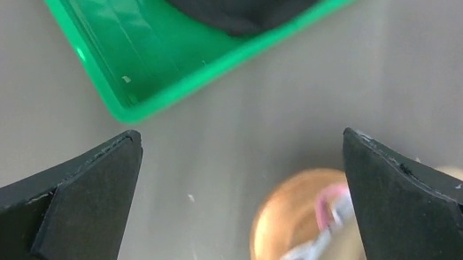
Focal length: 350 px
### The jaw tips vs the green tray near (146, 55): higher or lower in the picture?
Lower.

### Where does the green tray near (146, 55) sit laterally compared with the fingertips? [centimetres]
10 to the left

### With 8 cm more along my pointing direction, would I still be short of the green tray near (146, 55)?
Yep.

